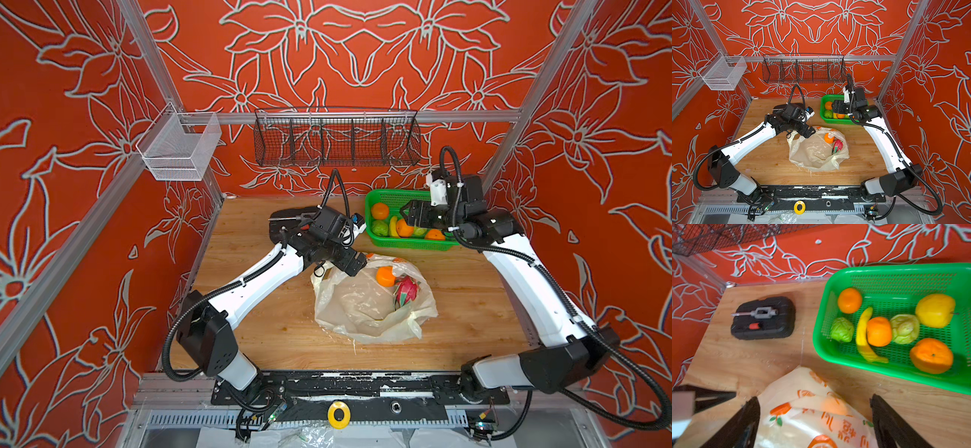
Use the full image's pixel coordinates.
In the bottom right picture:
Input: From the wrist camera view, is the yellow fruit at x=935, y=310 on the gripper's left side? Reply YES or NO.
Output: NO.
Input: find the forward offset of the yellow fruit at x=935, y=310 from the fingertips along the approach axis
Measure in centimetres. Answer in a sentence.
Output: The remaining forward travel before the fingers are even with the yellow fruit at x=935, y=310 is 22.9 centimetres.
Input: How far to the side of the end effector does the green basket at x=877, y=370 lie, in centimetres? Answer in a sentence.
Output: Measured sideways from the fingers, the position of the green basket at x=877, y=370 is 13.0 centimetres right.
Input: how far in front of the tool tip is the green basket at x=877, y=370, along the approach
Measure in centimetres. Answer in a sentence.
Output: Along where the gripper points, the separation between its tips and the green basket at x=877, y=370 is 14.7 centimetres.
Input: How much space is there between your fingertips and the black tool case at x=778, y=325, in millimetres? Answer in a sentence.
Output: Measured from the fingertips, the black tool case at x=778, y=325 is 382 millimetres away.
